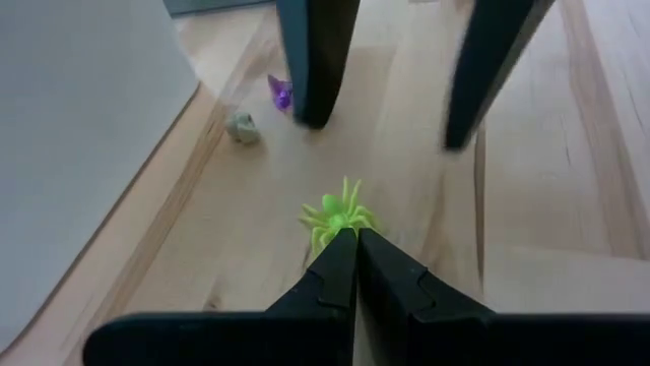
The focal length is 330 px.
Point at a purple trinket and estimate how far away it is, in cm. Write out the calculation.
Pixel: (279, 93)
Opposite edges: (280, 80), (280, 109)
Size in pixels = 109 - 80 = 29 px
Physical size ~ 1.5 cm
Depth = focal length * physical size / size in pixels = 330 * 1.5 / 29 = 17.1 cm
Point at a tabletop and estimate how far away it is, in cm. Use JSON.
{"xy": [548, 183], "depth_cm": 10.9}
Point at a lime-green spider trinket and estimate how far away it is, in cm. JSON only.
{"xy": [335, 218], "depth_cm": 11.9}
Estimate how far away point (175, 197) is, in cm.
14.7
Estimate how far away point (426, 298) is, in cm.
6.3
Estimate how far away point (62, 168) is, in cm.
12.8
